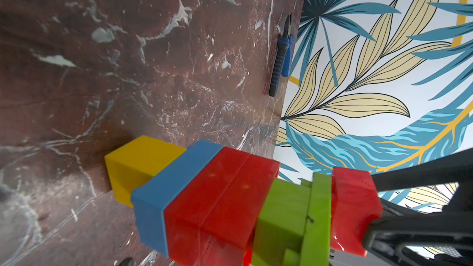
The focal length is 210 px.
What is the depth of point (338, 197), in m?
0.105
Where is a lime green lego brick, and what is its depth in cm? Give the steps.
Location: (282, 217)
Edge pixels: (257, 221), (303, 234)
Apparent size = √((303 − 257)² + (234 − 221)²) = 48 px
Real size ≈ 1.9 cm
Distance = focal length × real size / apparent size = 210 × 1.9 / 48 = 8.3 cm
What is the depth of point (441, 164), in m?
0.115
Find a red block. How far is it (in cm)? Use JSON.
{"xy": [355, 200], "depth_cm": 10.4}
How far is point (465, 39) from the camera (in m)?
0.499
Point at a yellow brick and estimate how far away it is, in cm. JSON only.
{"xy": [144, 156], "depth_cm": 13.0}
